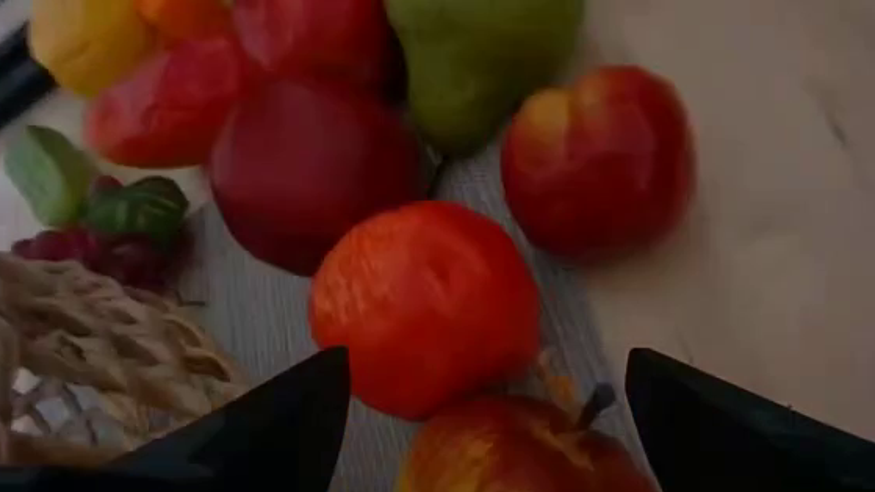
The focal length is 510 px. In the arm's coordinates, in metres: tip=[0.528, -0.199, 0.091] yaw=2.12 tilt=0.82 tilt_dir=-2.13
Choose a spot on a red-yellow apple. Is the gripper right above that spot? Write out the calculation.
Red-yellow apple: pixel (526, 486)
Spot straight below the gripper: (585, 415)
Gap right in the image ≈ -0.002 m
Gap up in the image ≈ -0.023 m
Image right, in the arm's axes = (cos(yaw), sin(yaw)) = (cos(2.12), sin(2.12)) = (-0.522, 0.853)
Image up, in the arm's axes = (-sin(yaw), cos(yaw)) = (-0.853, -0.522)
Move = gap right * image right + gap up * image up = -0.002 * (-0.522, 0.853) + (-0.023) * (-0.853, -0.522) = (0.021, 0.010) m
Goal = tip + move = (0.528, -0.199) + (0.021, 0.010) = (0.549, -0.189) m
Length of the move = sqrt(0.021^2 + 0.010^2) = 0.023 m
Lined up (within 0.02 m)? 0.023 >= 0.02, so no
